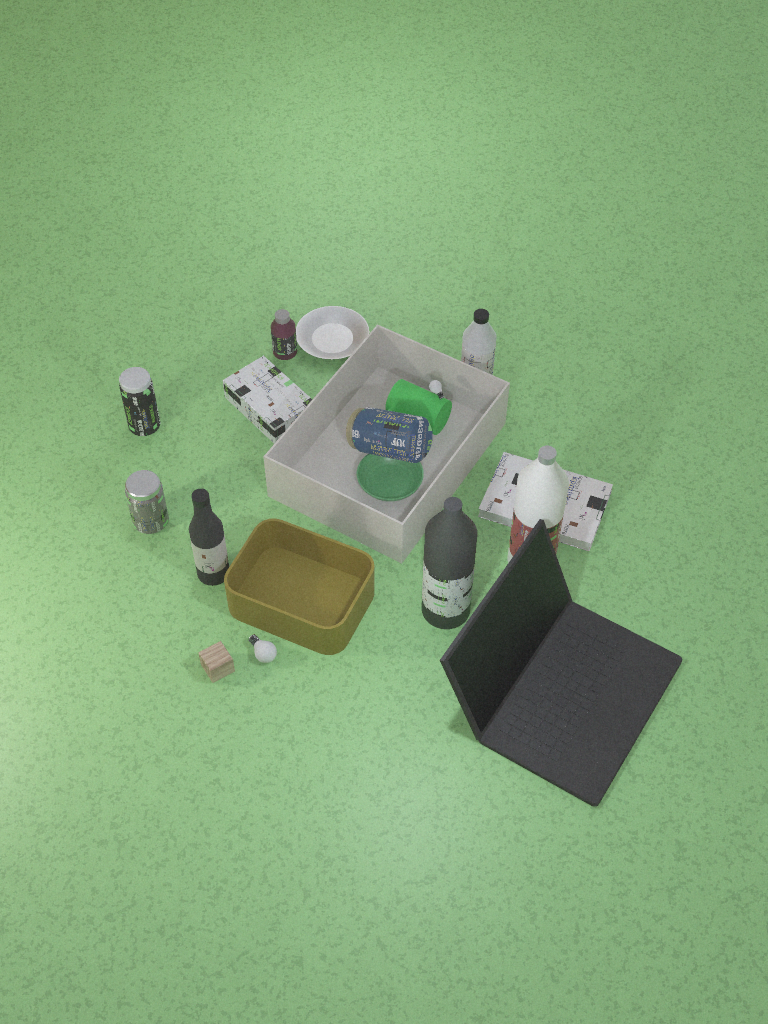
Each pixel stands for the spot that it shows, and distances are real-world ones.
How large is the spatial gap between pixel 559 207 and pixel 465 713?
4.499ft

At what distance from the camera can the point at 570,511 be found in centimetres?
255.9

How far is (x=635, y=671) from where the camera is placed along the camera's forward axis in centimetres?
236.7

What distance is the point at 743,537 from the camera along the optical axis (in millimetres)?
2555

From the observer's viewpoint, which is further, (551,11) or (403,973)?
(551,11)

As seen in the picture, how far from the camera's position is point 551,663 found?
237.5cm

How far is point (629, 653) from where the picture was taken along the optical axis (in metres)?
2.389

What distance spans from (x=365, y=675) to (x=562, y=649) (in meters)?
0.349

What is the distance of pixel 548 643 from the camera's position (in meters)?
2.401

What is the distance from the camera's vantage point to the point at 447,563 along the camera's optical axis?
7.443 ft

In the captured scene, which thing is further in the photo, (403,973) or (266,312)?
(266,312)

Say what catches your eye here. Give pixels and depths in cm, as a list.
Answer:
- box (266, 397): 269.4 cm
- jar (389, 434): 253.3 cm

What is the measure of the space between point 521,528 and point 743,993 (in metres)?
0.831

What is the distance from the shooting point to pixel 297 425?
258.1cm

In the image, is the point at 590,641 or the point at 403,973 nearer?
the point at 403,973

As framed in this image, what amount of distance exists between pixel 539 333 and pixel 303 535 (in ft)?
2.463

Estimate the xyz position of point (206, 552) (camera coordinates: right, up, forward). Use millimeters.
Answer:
(-313, -71, 2404)

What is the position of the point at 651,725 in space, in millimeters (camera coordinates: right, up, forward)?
(454, -363, 2317)
